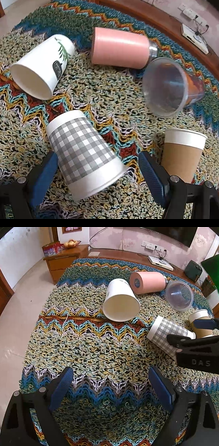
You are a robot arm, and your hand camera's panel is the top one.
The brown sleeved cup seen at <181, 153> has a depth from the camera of 145 mm.
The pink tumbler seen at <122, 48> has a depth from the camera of 179 mm.
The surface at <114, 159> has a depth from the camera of 122 mm.
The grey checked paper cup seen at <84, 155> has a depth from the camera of 111 mm.
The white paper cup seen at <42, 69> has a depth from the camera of 128 mm.
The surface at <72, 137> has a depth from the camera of 119 mm.
